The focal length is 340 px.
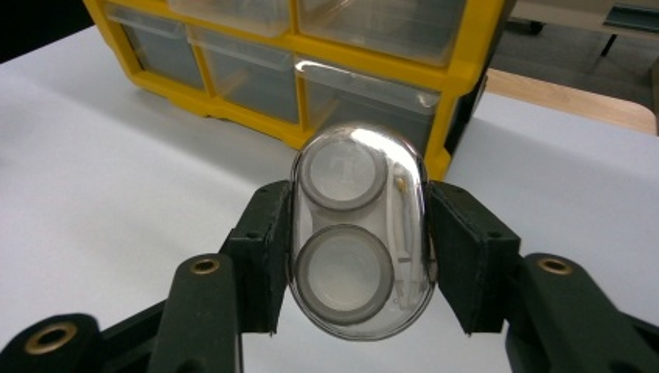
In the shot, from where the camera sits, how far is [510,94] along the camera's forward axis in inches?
17.30

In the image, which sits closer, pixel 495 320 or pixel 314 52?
pixel 495 320

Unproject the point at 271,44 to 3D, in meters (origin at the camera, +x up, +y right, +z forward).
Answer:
(0.110, -0.045, 0.262)

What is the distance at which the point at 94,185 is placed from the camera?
31.9 centimetres

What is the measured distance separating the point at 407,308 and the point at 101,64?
560mm

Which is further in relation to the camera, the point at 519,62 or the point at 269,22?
the point at 519,62

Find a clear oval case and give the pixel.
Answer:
(358, 232)

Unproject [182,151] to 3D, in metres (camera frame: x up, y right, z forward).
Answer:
(0.036, -0.151, 0.348)

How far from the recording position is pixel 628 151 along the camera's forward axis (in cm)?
33.0

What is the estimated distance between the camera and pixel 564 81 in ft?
5.020

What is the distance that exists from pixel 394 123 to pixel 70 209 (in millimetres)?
293

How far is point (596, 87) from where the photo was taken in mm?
1487

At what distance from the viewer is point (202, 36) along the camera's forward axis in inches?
11.59

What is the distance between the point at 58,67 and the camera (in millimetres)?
474

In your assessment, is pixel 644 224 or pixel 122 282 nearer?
pixel 122 282

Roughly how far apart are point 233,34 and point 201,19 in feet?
0.104

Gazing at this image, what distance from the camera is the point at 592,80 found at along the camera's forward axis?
5.024 feet

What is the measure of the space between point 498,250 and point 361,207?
31 mm
